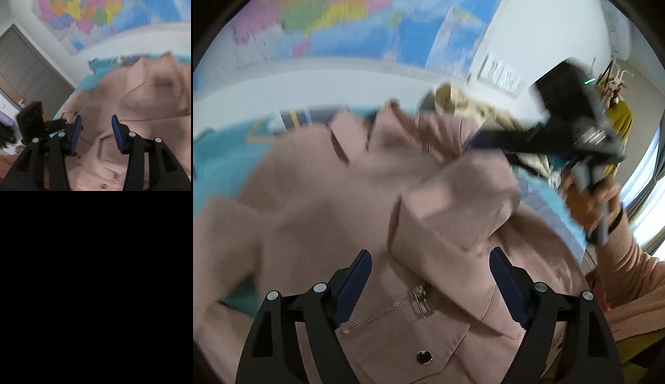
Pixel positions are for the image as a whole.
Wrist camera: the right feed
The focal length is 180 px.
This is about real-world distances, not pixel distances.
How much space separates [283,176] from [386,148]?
0.178 m

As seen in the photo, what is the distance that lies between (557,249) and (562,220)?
0.596ft

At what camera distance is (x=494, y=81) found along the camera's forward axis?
450 millimetres

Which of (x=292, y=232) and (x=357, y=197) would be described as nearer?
(x=292, y=232)

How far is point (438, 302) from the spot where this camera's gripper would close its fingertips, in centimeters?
7.0

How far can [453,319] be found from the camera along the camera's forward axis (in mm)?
151

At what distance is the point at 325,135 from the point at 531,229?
0.352 m

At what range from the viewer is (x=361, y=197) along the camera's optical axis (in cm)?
21.2

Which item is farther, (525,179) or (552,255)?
(525,179)

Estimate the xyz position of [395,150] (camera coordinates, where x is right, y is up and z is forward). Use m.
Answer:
(-0.058, 0.092, 0.303)

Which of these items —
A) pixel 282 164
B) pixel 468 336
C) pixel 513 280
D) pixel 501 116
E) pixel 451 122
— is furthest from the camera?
pixel 501 116

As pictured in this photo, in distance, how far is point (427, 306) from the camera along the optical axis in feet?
0.512

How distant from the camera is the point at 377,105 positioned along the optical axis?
0.357m

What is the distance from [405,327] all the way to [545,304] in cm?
12.7

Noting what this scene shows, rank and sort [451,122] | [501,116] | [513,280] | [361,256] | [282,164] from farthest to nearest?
1. [501,116]
2. [451,122]
3. [282,164]
4. [361,256]
5. [513,280]

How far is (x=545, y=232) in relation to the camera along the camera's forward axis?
9.95 inches

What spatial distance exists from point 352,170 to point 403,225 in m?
0.116

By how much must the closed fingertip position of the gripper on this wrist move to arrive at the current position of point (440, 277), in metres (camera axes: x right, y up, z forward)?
(0.011, -0.036, 0.036)

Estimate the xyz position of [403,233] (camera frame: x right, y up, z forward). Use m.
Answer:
(-0.027, -0.030, 0.184)

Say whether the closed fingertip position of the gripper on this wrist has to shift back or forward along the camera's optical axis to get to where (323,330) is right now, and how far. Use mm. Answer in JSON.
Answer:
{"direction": "back", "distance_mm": 86}

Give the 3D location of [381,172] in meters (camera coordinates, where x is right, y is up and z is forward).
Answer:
(-0.068, 0.045, 0.253)

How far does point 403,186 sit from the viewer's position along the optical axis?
0.815ft

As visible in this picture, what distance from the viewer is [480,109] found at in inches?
14.79

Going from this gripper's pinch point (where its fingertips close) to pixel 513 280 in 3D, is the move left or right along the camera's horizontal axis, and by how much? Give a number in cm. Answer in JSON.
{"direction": "right", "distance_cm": 4.1}

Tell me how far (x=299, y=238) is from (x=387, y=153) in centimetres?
19.2

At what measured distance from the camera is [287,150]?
0.194 metres
